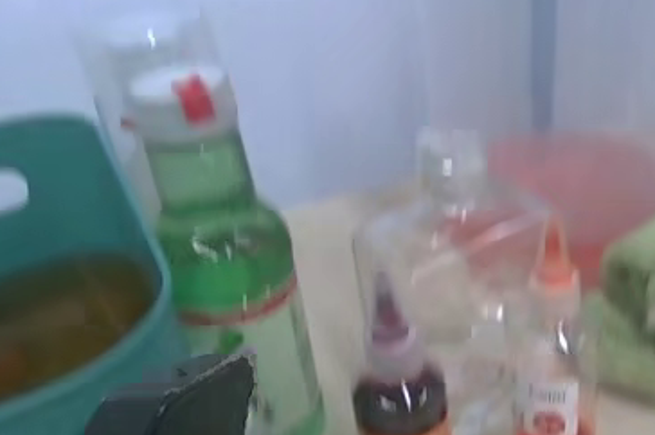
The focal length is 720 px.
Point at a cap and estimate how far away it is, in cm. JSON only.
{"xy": [175, 103], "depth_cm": 26.3}
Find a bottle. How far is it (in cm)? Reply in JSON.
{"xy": [400, 394], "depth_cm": 26.7}
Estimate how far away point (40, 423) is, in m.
0.195
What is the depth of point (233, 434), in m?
0.092
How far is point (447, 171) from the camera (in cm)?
29.7
